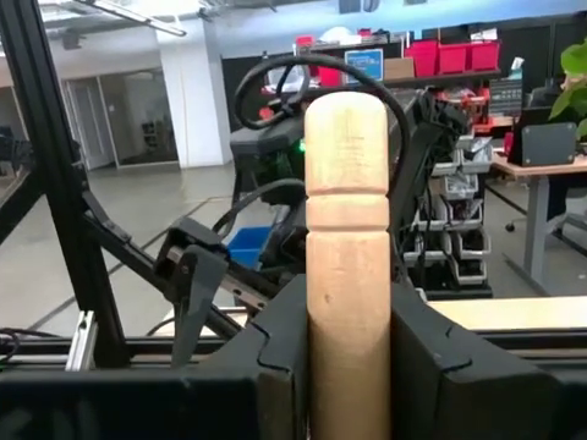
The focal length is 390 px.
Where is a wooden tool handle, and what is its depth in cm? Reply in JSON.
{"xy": [349, 242], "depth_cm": 7.5}
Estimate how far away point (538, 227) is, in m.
2.182
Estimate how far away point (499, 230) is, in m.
3.010
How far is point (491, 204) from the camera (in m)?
3.593
